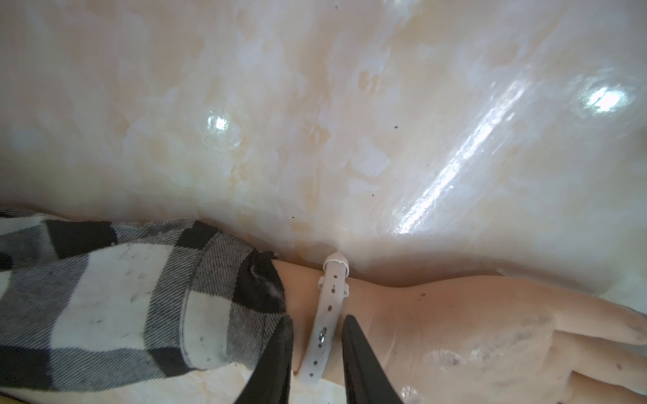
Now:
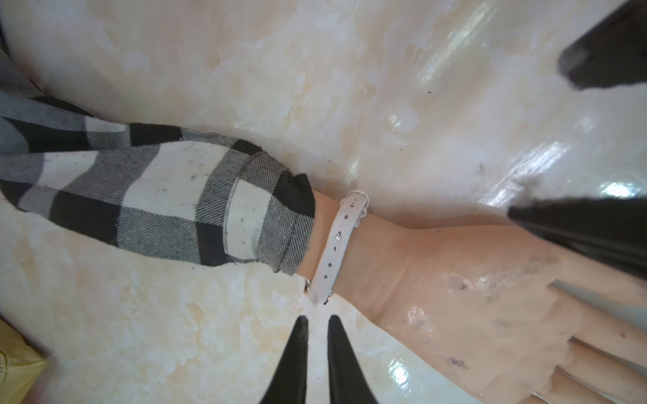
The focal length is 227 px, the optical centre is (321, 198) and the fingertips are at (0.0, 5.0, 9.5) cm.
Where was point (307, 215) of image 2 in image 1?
[276, 313]
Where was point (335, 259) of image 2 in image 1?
[320, 357]
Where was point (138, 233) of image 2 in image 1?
[79, 373]
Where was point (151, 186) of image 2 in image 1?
[82, 318]
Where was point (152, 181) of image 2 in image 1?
[83, 309]
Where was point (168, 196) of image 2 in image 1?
[106, 327]
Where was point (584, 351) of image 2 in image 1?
[583, 383]
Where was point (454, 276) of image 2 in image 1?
[444, 353]
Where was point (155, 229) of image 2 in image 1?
[99, 366]
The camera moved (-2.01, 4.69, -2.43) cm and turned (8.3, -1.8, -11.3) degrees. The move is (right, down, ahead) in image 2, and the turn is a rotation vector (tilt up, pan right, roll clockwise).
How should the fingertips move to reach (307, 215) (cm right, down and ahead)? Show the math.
In image 1: (276, 313)
Lens distortion: small
Corrected for the turn = (276, 313) rotated by (-8.3, 1.8, 11.3) degrees = (253, 345)
Parallax in y = 345 − 215 = 130 px
Pixels from centre = 345 − 198 = 147 px
Depth = (focal length × move down − pixels from centre × move ahead) / parallax = (227 × 4.69 − 147 × (-2.43)) / 130 = (1064.63 − (-357.21)) / 130 = 1421.84 / 130 = 10.9 cm
Right of the camera = (x − centre x) × depth / focal length = (307 − 321) × 10.9 / 227 = -0.7 cm
Down from the camera = (y − centre y) × depth / focal length = (215 − 198) × 10.9 / 227 = 0.8 cm
Offset = (right, down, depth) − fingertips = (-0.7, 0.8, 10.9) − (0.0, 5.0, 9.5) = (-0.7, -4.2, 1.4) cm
Between the fingers? no
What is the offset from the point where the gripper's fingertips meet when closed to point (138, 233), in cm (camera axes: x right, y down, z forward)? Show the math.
In image 1: (79, 373)
Lens distortion: small
Corrected for the turn = (79, 373) rotated by (-8.3, 1.8, 11.3) degrees = (33, 366)
Parallax in y = 366 − 233 = 133 px
Pixels from centre = 366 − 198 = 168 px
Depth = (focal length × move down − pixels from centre × move ahead) / parallax = (227 × 4.69 − 168 × (-2.43)) / 133 = (1064.63 − (-408.24)) / 133 = 1472.87 / 133 = 11.1 cm
Right of the camera = (x − centre x) × depth / focal length = (138 − 321) × 11.1 / 227 = -8.9 cm
Down from the camera = (y − centre y) × depth / focal length = (233 − 198) × 11.1 / 227 = 1.7 cm
Offset = (right, down, depth) − fingertips = (-8.9, 1.7, 11.1) − (0.0, 5.0, 9.5) = (-8.9, -3.3, 1.6) cm
Between the fingers? no
